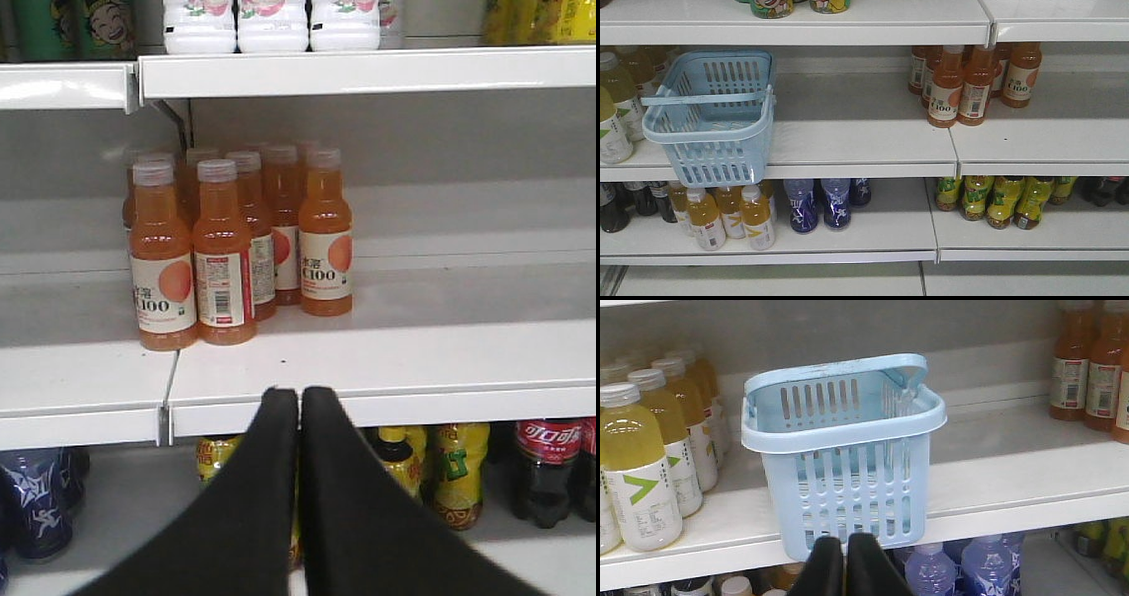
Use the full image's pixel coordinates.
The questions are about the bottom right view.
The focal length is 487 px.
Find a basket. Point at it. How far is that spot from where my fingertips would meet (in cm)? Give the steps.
Where the fingertips would meet: at (843, 568), depth ≈ 12.0 cm
Basket: at (844, 468), depth ≈ 45.7 cm
Forward = object depth - fingertip depth = 45.7 - 12.0 = 33.7 cm
Right of the fingertips ≈ 0.2 cm
Down from the fingertips ≈ -1.0 cm
Total distance = sqrt(forward^2 + right^2 + down^2) = sqrt(33.7^2 + 0.2^2 + (-1.0)^2) = 33.7 cm
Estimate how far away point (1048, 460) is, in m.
0.68
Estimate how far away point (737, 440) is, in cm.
85.5
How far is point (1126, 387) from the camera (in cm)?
68.1
